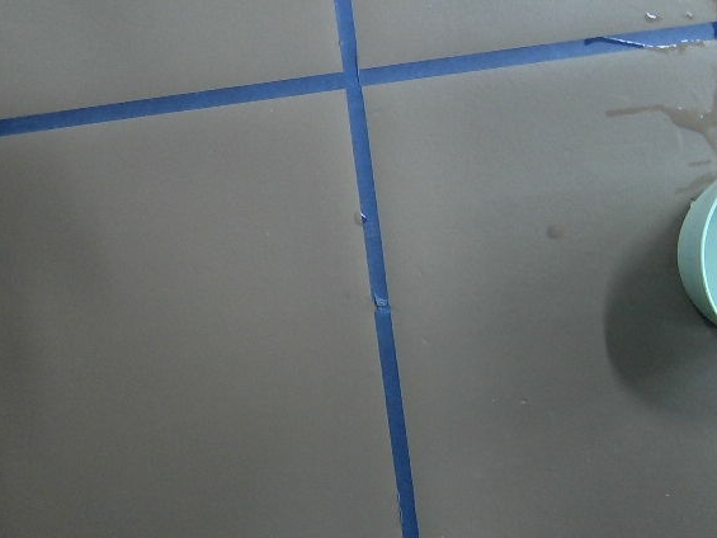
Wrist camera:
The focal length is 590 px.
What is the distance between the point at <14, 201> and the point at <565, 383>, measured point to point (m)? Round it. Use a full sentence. distance from the point at <14, 201> to the point at <565, 383> is roughly 0.34 meters
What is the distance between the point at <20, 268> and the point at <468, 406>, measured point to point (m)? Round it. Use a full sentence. distance from the point at <20, 268> to the point at <468, 406> is roughly 0.28 meters
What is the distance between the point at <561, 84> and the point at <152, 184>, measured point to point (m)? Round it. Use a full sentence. distance from the point at <561, 84> to the point at <152, 184> is roughly 0.25 meters
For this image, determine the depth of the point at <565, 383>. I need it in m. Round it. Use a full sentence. The range from the camera to the point at <565, 383> is 0.35 meters.
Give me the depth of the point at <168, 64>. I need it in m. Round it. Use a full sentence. Relative to the camera, the point at <168, 64> sits at a depth of 0.34 meters.
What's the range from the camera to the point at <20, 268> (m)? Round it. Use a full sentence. Seen from the camera, the point at <20, 268> lies at a depth of 0.35 meters.
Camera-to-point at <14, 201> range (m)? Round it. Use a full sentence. From the lens, the point at <14, 201> is about 0.34 meters away.
